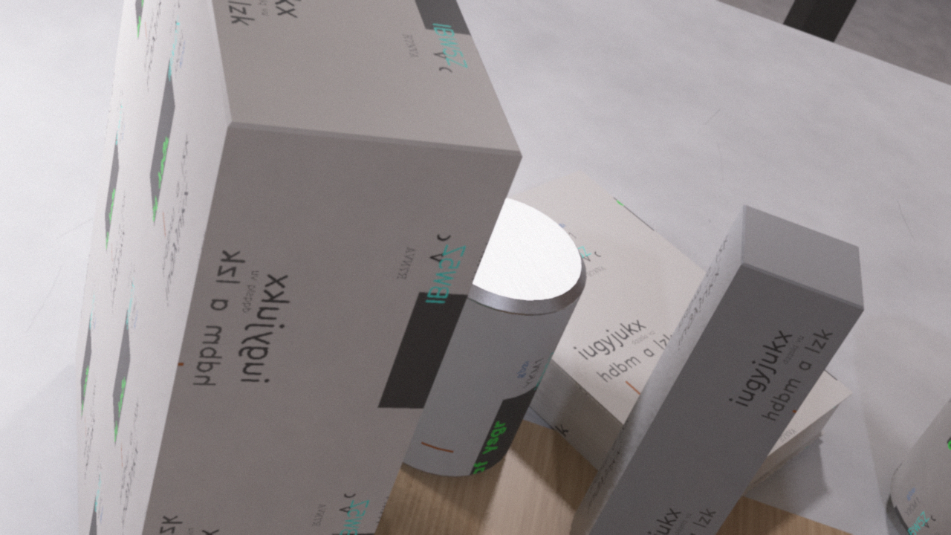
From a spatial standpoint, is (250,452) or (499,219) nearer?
(250,452)

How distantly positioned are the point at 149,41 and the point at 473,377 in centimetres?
21.2

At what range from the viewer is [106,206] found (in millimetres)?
464

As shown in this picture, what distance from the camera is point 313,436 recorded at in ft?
1.02

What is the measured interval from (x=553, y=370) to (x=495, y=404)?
7.1cm

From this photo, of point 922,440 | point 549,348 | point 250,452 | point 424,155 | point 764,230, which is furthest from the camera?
point 922,440

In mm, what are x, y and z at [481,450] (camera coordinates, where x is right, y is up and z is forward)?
(2, -81, 558)

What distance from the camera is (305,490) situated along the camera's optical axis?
326 mm

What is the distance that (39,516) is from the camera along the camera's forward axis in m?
0.50

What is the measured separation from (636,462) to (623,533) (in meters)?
0.04

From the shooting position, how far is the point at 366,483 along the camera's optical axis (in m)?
0.33

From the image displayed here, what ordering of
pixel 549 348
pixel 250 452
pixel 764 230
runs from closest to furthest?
pixel 250 452 < pixel 764 230 < pixel 549 348

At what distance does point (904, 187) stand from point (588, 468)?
1.404 ft

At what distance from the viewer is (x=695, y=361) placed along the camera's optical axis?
460 mm

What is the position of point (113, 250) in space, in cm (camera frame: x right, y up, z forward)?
(-12.3, 0.6, 43.2)

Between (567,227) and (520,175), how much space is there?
0.10 m

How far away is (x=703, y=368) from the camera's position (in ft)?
1.51

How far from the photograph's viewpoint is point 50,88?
0.70 metres

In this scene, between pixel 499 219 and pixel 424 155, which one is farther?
pixel 499 219

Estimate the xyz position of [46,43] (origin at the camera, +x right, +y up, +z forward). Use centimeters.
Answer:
(-24.8, 13.0, 73.3)

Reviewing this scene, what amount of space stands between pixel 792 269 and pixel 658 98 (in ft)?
1.57

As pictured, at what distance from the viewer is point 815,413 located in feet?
2.06
